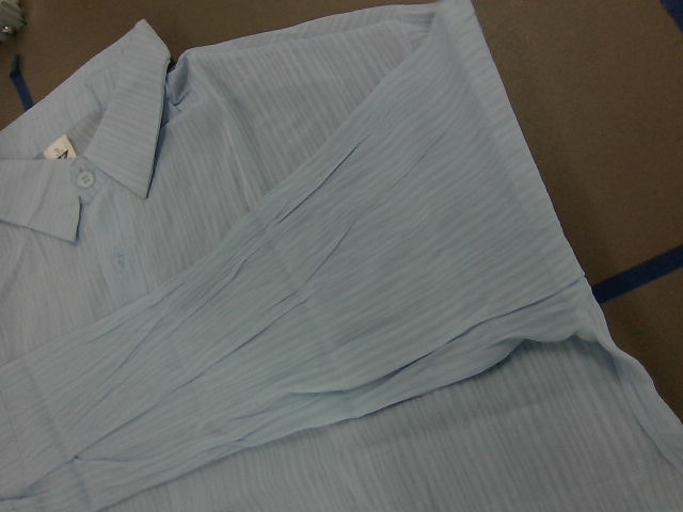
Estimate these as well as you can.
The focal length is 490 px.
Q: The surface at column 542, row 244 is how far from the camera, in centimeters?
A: 24.7
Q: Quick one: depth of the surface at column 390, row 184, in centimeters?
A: 28.8
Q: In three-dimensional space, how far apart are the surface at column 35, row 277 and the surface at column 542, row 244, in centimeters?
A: 35.5
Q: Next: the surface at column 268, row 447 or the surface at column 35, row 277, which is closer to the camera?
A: surface at column 268, row 447
